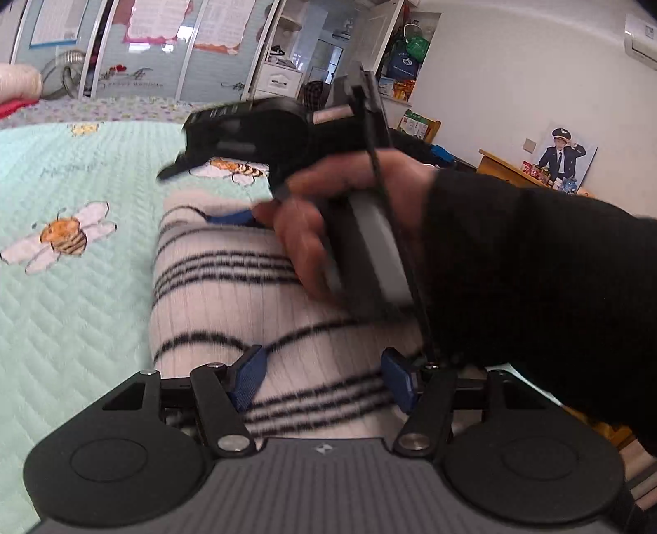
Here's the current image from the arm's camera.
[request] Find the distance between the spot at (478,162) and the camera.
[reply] 1.97 m
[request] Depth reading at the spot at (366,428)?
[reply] 0.12 m
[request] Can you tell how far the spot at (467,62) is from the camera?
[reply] 1.90 m
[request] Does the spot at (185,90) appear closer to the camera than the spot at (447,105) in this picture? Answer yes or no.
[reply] yes
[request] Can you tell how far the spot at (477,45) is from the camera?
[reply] 1.79 m
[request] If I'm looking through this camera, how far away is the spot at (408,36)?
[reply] 2.26 m
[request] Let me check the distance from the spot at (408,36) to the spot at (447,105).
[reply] 0.92 m
